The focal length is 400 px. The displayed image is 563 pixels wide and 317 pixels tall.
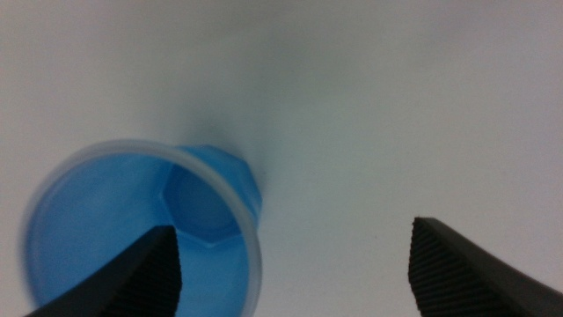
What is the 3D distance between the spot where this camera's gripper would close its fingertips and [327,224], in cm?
5.6

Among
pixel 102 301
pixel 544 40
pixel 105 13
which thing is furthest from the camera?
pixel 105 13

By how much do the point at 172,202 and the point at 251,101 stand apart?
0.057m

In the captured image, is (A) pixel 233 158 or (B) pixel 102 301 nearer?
(B) pixel 102 301

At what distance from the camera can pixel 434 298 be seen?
10.5 centimetres

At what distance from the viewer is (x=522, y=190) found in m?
0.159

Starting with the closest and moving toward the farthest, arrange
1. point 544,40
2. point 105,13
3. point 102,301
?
point 102,301 → point 544,40 → point 105,13

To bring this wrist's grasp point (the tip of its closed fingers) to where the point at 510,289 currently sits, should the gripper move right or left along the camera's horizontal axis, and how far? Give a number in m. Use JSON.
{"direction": "right", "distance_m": 0.038}

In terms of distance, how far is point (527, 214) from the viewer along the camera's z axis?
16.0cm

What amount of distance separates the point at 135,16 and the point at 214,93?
4.6 centimetres

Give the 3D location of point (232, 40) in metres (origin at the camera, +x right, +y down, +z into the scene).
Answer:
(-0.018, -0.050, 0.165)

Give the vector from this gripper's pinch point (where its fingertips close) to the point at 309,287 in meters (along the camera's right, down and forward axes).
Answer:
(0.008, 0.024, 0.059)

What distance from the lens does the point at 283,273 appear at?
0.178 m

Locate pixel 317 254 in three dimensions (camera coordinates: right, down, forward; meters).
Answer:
(0.018, 0.041, 0.175)

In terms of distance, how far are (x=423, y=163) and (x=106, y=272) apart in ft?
0.408

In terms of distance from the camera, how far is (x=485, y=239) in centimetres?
16.4

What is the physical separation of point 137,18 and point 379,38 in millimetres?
100

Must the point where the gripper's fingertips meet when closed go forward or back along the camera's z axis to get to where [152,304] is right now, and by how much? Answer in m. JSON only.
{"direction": "back", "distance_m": 0.018}

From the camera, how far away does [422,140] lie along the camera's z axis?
0.529 ft

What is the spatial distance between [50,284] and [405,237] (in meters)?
0.145

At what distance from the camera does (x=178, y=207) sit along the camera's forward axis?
0.179 m

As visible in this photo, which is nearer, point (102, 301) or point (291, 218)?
point (102, 301)

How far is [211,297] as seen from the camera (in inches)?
7.17

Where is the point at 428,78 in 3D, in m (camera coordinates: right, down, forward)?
(0.060, -0.032, 0.157)

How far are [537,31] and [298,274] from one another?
0.444ft

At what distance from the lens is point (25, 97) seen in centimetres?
18.1

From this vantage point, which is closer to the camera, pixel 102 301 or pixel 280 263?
pixel 102 301
